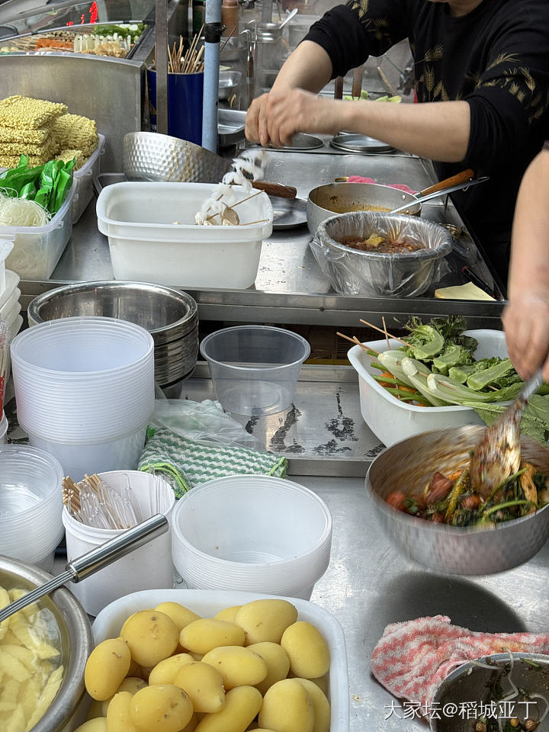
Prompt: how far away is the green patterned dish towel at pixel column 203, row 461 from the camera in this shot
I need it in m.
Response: 1.333 meters.

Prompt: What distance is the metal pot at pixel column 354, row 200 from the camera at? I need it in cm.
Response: 198.1 centimeters.

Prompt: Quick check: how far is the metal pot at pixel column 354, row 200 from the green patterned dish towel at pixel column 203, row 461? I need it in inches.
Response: 31.5 inches.

